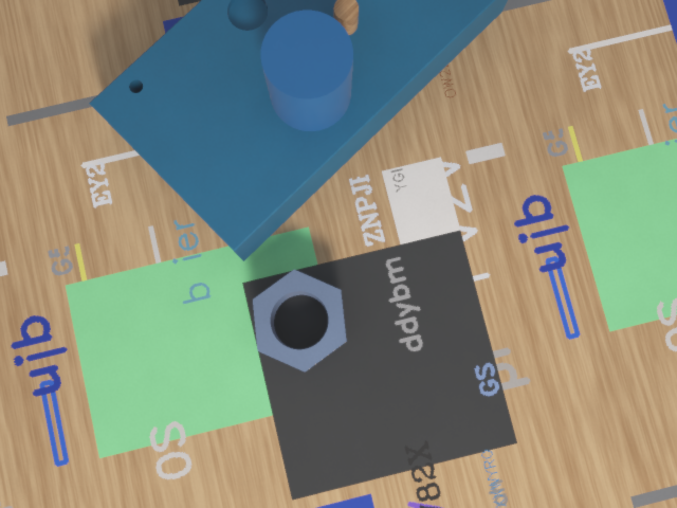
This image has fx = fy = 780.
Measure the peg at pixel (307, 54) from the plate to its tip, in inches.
1.4 inches.
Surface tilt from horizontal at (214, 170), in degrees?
0 degrees.
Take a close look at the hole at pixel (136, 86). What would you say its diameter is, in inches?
0.2 inches.
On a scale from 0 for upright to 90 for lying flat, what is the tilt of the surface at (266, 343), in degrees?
90 degrees.
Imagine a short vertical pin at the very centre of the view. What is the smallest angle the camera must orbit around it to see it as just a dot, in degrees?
8 degrees.
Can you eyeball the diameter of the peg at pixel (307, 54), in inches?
1.1 inches.
